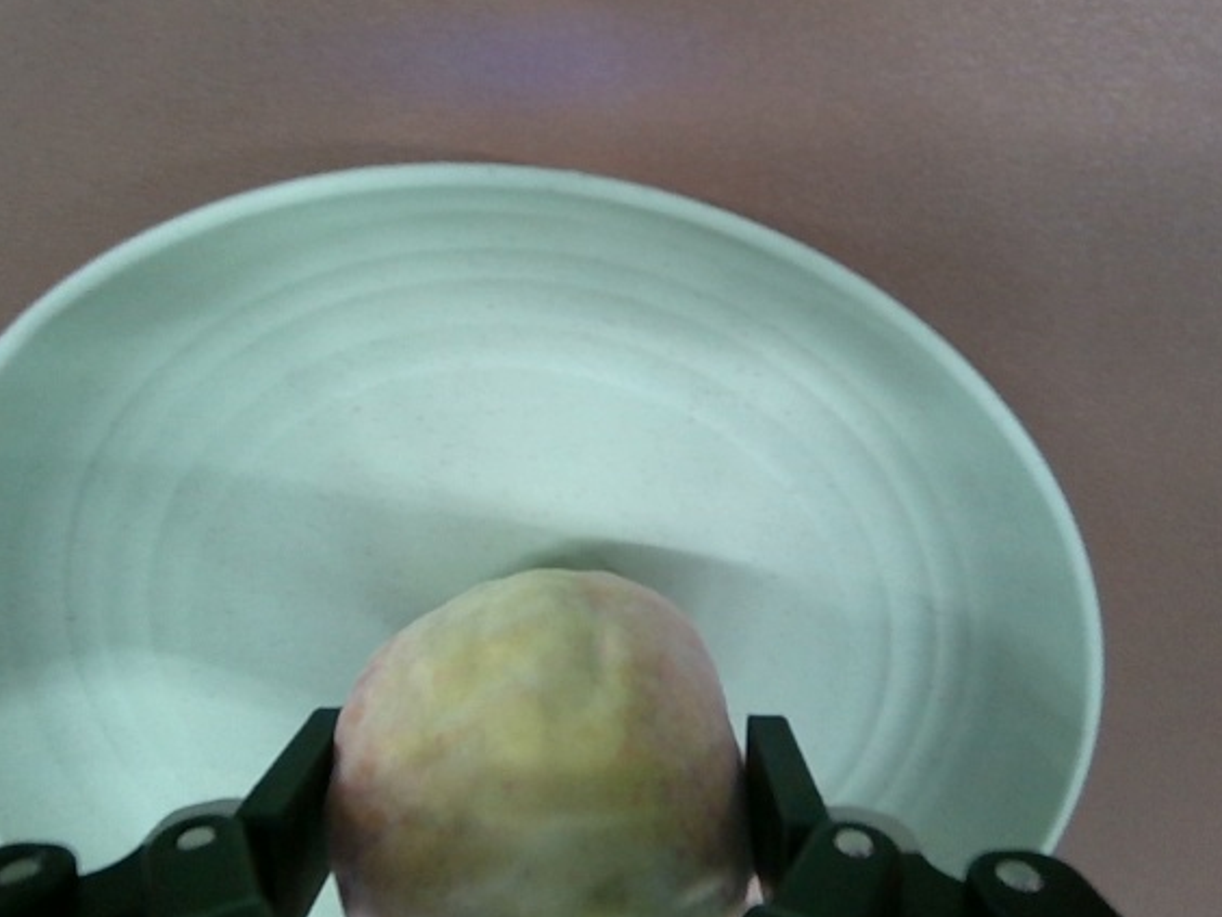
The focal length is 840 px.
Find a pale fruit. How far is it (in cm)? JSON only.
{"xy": [536, 794], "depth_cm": 11.3}
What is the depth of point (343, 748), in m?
0.131
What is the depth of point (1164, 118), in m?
0.135
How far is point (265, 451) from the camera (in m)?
0.157
